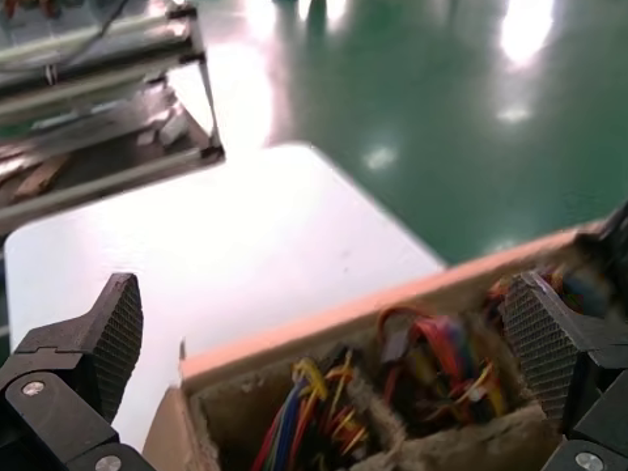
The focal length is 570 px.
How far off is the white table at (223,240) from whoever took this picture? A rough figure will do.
The white table at (223,240) has a depth from the camera of 899 millimetres.
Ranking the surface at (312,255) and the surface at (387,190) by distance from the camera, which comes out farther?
Of the surface at (312,255) and the surface at (387,190), the more remote from the camera is the surface at (387,190).
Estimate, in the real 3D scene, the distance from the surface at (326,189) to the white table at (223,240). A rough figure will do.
distance from the surface at (326,189) to the white table at (223,240) is roughly 207 millimetres
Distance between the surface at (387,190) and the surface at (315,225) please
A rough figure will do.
The straight-line distance between the surface at (387,190) and the surface at (315,225) is 1346 millimetres.
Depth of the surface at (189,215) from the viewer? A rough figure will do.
By my estimate, the surface at (189,215) is 959 millimetres from the camera.
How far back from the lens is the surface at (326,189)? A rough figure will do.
The depth of the surface at (326,189) is 990 millimetres.
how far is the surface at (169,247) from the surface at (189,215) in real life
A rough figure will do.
In the real scene, the surface at (189,215) and the surface at (169,247) are separated by 86 millimetres, point to point.
